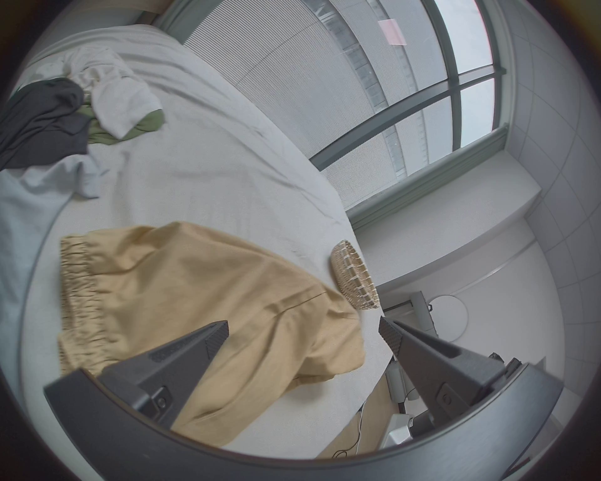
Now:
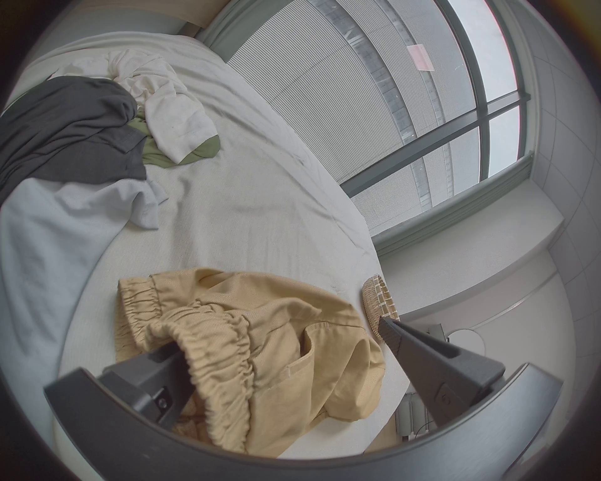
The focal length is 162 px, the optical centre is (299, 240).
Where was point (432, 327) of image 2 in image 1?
[413, 295]
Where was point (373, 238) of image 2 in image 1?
[348, 211]
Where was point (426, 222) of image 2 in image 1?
[399, 192]
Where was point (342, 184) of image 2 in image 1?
[312, 157]
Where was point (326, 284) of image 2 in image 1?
[285, 248]
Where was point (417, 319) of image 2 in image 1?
[397, 289]
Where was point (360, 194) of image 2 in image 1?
[331, 166]
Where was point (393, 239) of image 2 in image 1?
[369, 211]
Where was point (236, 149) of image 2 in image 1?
[182, 122]
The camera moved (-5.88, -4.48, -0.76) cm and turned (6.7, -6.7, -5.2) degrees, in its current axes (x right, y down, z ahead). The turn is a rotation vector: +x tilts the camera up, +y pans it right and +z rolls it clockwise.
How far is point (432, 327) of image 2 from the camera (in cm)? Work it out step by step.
Same point in image 1: (413, 295)
Lens distortion: too large to triangulate
Depth ≈ 155.5 cm
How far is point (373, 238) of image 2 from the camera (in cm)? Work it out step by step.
Same point in image 1: (348, 211)
Lens distortion: small
Without the rotation = (348, 211) rotated by (-6.7, 6.7, 5.2) degrees = (370, 235)
Parallax in x = 370 − 373 = -3 px, too small to triangulate
Depth ≈ 177.6 cm
